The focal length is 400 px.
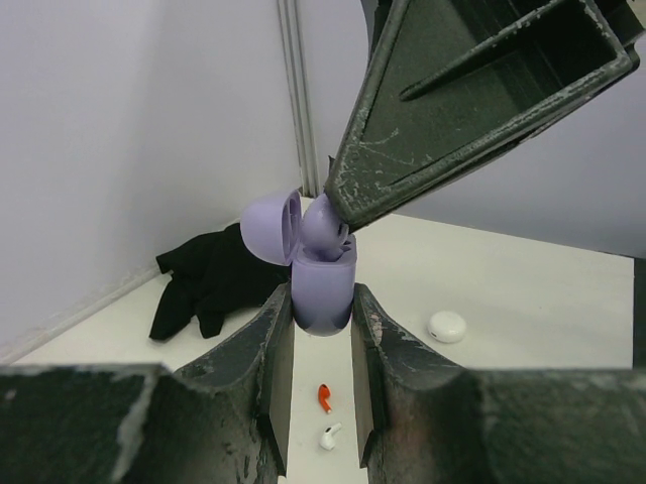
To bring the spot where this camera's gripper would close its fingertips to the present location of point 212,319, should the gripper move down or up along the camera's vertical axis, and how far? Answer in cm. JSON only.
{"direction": "down", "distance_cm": 9.1}

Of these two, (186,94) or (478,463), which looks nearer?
(478,463)

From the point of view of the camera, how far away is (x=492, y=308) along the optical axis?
551 millimetres

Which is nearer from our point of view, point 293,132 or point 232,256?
point 232,256

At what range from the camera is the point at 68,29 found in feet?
1.70

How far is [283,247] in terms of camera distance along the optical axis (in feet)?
0.39

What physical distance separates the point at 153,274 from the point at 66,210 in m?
0.18

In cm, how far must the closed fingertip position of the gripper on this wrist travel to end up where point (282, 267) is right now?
46.8

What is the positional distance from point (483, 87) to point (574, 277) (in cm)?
59.7

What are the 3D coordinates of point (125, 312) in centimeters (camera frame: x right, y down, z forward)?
(-32.3, 11.3, 62.1)

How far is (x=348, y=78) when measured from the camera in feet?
2.76

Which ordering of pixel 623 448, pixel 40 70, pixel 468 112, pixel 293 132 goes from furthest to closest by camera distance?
pixel 293 132 > pixel 40 70 > pixel 468 112 > pixel 623 448

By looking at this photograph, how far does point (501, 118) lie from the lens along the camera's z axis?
0.10 meters

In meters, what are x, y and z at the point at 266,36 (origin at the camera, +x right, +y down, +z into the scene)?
(-0.130, -0.427, 0.817)

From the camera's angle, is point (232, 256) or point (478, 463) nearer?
point (478, 463)

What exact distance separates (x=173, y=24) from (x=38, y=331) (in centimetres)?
52.0

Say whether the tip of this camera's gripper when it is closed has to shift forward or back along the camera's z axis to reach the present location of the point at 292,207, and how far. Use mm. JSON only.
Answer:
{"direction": "back", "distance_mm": 19}

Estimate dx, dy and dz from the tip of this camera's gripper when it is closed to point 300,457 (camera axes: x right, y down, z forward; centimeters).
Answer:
(-2.6, 19.4, 23.7)

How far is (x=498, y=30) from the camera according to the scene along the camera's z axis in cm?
10.7

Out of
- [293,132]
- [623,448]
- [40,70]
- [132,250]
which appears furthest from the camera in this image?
[293,132]

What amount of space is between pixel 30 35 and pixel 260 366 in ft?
2.02

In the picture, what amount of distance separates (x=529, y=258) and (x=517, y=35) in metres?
0.62

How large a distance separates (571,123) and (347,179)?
0.70 meters

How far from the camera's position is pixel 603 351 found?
46.7 cm

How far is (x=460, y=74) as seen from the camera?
104mm

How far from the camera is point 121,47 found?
0.58m

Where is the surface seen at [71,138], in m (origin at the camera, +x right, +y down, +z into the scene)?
(-0.365, -0.145, 0.551)
